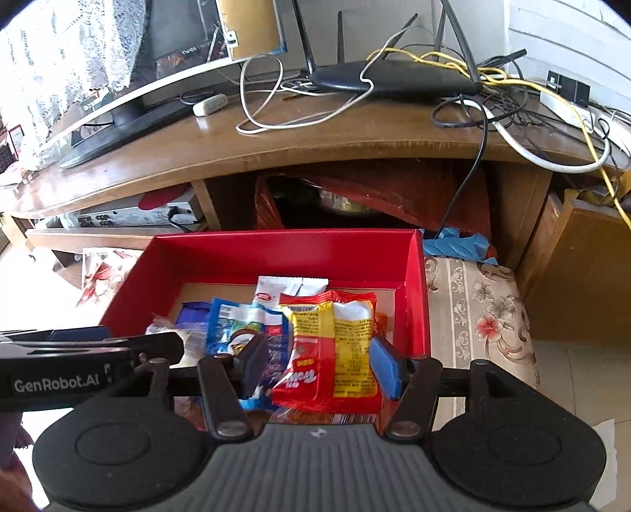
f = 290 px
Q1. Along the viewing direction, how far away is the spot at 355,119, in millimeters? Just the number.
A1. 276

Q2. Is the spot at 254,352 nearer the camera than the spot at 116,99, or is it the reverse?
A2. spot at 254,352

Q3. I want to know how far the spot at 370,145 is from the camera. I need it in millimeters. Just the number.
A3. 237

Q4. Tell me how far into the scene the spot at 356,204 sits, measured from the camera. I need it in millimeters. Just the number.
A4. 385

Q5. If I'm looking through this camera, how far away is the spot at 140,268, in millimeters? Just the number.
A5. 273

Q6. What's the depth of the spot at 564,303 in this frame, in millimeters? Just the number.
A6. 275

